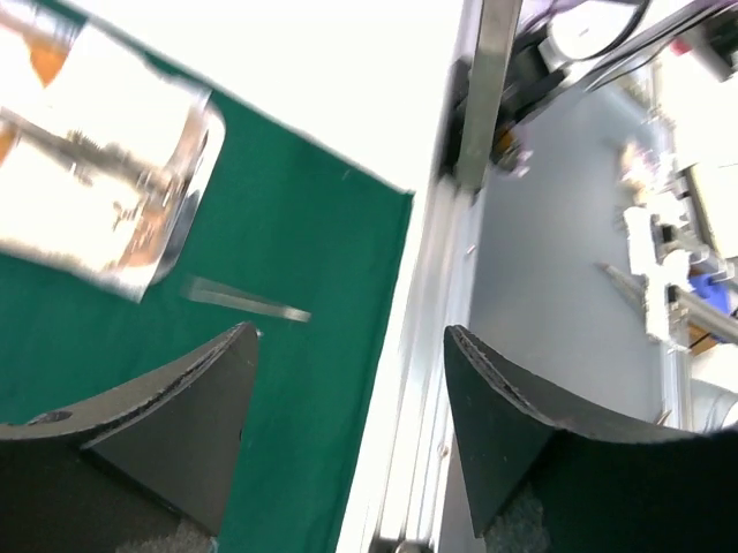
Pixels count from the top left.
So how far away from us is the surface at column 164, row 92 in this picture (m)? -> About 0.383 metres.
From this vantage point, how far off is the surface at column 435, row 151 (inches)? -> The depth is 22.4 inches.
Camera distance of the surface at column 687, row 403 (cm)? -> Around 71.0 centimetres.
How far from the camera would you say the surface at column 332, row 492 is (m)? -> 0.401 metres from the camera.
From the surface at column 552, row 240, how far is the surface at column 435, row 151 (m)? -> I'd say 0.227 metres.
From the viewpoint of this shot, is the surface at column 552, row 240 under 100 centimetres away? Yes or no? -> Yes.
